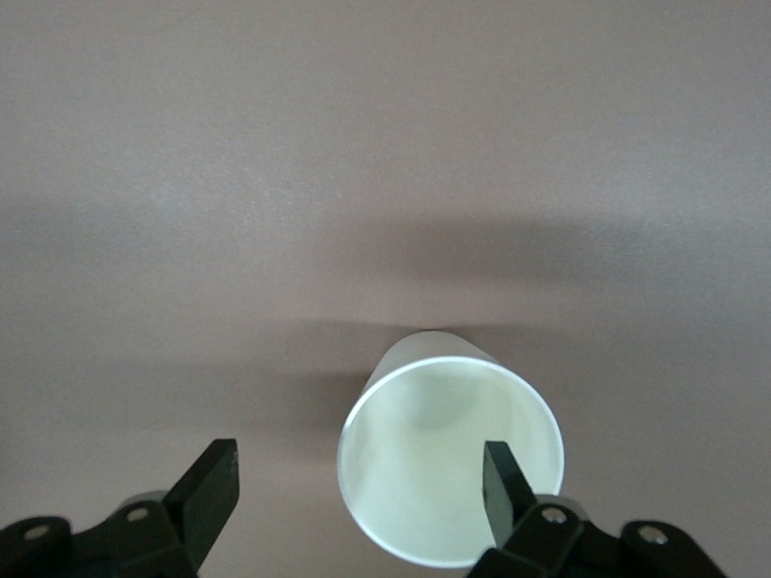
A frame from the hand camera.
the cup located at (437, 397) lateral side vs the fingertips ... Right
fingertip approach distance the cup located at (437, 397) ... 2.9 inches
